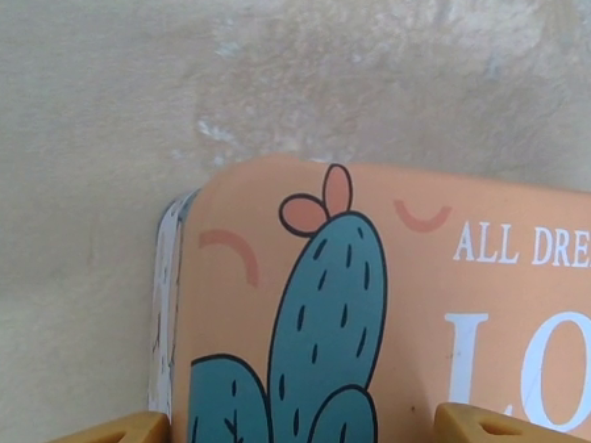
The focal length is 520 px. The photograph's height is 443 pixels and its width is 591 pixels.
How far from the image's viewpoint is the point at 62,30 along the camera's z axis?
136mm

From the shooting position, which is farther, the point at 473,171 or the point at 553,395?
the point at 473,171

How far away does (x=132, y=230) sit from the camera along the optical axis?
0.467 ft

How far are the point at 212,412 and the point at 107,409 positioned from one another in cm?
7.7

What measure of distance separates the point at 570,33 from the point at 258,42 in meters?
0.129

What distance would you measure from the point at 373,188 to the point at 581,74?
0.164 m

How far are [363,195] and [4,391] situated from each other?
0.108 metres

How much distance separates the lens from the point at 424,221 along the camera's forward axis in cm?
9.0

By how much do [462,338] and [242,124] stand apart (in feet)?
0.300

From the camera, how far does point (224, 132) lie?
15.2 cm

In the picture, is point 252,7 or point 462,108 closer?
point 252,7

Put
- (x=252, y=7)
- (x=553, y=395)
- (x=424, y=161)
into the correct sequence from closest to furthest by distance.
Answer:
(x=553, y=395)
(x=252, y=7)
(x=424, y=161)

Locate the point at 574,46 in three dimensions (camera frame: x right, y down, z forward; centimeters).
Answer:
(10.9, -6.9, 20.4)

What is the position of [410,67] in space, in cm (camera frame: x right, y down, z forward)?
(3.9, -5.2, 17.6)

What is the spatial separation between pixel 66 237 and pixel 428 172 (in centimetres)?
9.6

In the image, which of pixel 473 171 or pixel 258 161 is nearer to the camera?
pixel 258 161

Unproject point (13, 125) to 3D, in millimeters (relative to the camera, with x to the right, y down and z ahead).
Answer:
(-72, -24, 132)

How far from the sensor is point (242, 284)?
79mm

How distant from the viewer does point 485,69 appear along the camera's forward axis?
0.616 feet

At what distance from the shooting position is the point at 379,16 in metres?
0.172

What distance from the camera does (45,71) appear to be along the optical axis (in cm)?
13.5

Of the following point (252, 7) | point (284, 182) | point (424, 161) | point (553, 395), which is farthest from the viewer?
point (424, 161)

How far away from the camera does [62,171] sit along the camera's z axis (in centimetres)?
13.6
